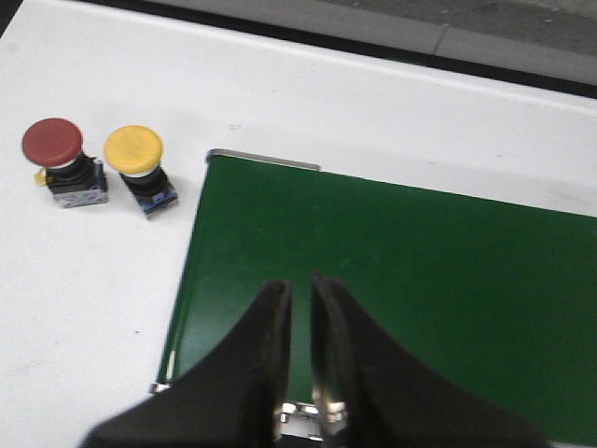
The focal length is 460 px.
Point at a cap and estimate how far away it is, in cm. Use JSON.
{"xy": [133, 148], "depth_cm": 31.1}
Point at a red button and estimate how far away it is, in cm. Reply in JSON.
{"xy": [52, 142], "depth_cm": 30.9}
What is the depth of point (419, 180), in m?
0.410
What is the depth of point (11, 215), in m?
0.357
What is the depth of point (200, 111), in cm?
41.7
